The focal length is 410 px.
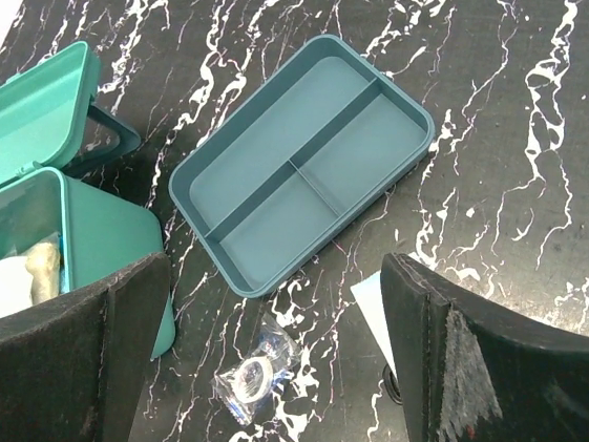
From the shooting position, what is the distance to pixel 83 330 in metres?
0.086

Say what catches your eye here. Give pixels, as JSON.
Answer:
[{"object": "tape ring", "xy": [252, 378]}]

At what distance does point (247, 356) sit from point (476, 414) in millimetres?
299

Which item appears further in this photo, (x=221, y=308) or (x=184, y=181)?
(x=184, y=181)

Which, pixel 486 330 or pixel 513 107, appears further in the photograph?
pixel 513 107

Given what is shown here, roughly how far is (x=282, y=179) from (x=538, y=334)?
318 mm

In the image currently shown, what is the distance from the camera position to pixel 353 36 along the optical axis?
1.304ft

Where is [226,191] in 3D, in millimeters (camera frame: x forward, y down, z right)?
(405, -29, -67)

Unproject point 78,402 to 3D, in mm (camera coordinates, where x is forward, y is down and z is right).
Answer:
(84, 37, -44)

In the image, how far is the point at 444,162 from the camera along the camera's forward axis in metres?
0.338

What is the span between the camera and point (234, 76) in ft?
1.437

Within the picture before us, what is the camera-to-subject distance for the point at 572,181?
30.1cm

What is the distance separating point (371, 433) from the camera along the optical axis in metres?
0.310

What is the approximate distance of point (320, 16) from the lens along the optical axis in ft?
1.368

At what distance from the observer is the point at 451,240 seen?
32.2cm

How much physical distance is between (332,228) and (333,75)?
159 millimetres

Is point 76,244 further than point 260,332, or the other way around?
point 260,332

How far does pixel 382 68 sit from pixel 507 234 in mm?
184
